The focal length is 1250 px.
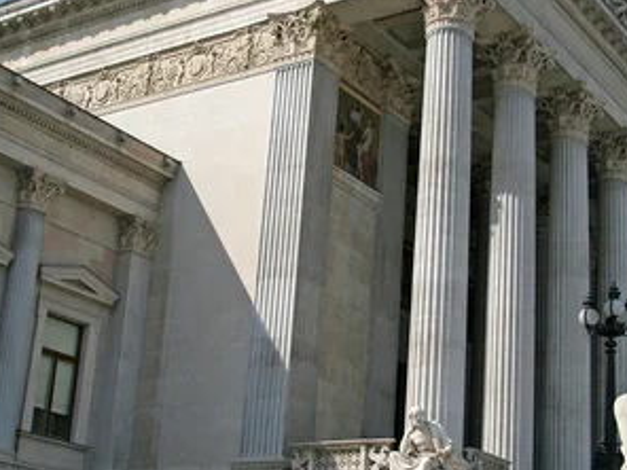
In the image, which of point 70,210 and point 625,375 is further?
point 625,375

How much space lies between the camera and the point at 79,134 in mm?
27114

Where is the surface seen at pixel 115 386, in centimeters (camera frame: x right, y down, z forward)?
(-433, 332, 2762)

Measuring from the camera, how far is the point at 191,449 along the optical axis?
26284mm

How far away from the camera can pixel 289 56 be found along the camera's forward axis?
1092 inches

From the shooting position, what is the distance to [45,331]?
26.9 meters

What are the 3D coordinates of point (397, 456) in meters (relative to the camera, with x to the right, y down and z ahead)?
(1.31, 3.45, 19.41)

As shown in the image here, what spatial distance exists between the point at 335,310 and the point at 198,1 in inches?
326

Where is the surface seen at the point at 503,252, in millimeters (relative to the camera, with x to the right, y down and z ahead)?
(4012, 381, 26217)

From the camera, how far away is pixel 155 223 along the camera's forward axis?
95.4 feet

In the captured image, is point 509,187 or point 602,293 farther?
point 602,293

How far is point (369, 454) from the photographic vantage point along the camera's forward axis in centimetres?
2283

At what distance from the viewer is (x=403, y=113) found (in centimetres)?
3080

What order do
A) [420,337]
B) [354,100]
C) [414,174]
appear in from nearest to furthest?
[420,337] < [354,100] < [414,174]

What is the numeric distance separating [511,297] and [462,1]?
626cm

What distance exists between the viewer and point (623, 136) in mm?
33281

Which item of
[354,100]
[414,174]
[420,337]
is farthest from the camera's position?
[414,174]

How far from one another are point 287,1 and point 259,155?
3.62m

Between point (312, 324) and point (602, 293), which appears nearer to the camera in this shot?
point (312, 324)

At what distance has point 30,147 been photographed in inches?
1039

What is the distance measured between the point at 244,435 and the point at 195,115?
26.8 feet

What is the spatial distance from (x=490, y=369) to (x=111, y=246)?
9.19 m

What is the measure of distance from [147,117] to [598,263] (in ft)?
41.7
